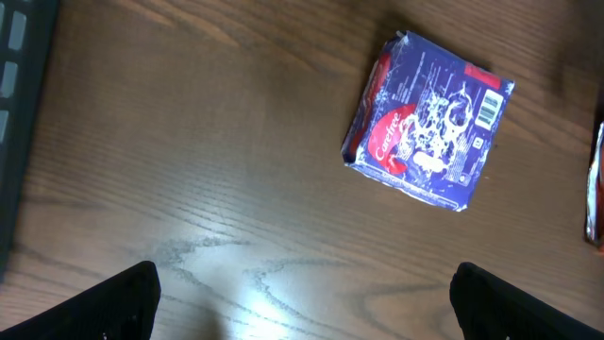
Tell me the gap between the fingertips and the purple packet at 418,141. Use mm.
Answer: 201 millimeters.
